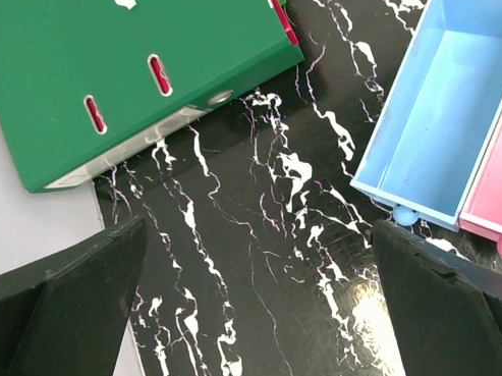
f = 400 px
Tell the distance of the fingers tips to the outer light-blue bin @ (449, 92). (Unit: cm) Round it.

about 27cm

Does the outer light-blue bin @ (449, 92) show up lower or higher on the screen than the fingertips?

higher

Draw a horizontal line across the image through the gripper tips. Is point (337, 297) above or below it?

below

